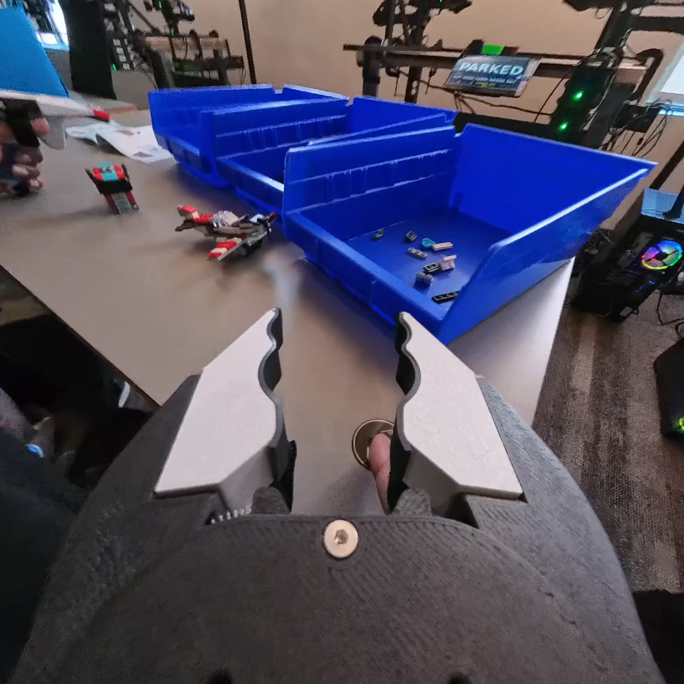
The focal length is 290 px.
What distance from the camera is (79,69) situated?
1.431 meters

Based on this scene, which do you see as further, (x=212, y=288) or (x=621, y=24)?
(x=621, y=24)

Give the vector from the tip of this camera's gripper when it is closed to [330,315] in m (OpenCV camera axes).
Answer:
(-0.009, -0.010, 0.112)

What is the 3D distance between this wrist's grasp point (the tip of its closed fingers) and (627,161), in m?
0.346

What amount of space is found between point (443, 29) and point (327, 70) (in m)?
1.044

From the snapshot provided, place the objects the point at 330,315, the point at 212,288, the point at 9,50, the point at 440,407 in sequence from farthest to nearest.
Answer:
the point at 9,50 > the point at 212,288 > the point at 330,315 > the point at 440,407

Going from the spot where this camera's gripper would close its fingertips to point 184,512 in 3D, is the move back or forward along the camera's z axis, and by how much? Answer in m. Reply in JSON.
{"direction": "back", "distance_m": 0.096}

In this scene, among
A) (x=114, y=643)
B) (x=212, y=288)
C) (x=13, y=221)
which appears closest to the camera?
(x=114, y=643)

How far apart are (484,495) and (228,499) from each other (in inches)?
2.20

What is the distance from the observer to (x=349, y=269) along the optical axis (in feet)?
0.793

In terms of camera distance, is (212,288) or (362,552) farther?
(212,288)

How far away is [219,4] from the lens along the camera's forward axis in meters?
2.757

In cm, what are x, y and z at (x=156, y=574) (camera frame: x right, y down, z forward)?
(-2.9, 3.7, 4.6)

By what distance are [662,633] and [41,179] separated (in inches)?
40.55

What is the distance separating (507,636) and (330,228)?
1.106 feet

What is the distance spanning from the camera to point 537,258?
229mm

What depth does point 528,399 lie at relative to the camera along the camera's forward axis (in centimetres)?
21.0

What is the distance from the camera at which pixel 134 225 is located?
372 millimetres

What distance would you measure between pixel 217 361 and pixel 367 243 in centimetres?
29.4

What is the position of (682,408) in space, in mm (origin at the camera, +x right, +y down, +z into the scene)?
(1280, 252, 1081)

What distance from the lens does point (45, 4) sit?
2275 millimetres

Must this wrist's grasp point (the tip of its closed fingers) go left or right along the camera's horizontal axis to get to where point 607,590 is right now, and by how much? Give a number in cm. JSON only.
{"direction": "right", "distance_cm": 4.6}

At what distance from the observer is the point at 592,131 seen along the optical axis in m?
1.123

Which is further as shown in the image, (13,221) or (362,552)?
(13,221)

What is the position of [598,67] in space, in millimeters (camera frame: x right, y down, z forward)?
(820, -879, 918)

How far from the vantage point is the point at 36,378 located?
0.934 ft
